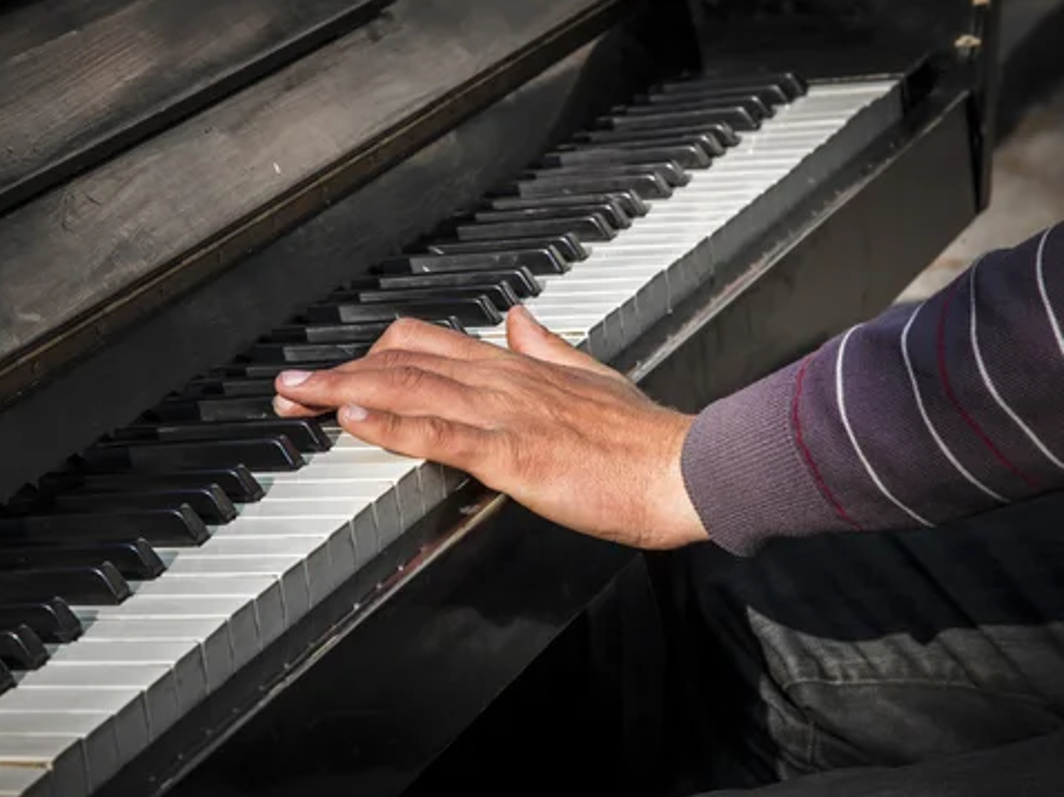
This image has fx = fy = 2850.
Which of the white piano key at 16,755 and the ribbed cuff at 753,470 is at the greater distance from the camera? Probably the ribbed cuff.
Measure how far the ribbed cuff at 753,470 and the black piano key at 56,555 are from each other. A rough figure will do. That's roughly 28 cm.
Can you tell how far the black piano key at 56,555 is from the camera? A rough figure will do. It's 108 cm away.
